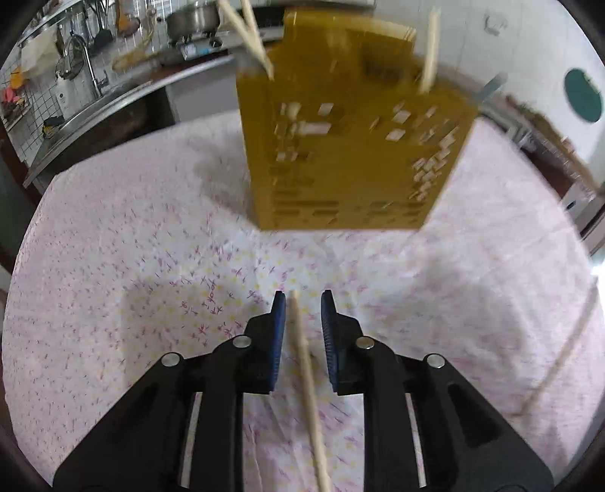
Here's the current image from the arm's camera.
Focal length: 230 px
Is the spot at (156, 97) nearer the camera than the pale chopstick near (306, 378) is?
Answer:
no
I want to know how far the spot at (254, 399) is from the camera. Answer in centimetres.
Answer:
12.4
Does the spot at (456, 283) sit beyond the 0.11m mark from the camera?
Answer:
yes
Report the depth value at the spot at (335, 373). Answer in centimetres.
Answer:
7.1
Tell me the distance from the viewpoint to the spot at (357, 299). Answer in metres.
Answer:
0.166
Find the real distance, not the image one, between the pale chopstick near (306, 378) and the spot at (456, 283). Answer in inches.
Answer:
5.9
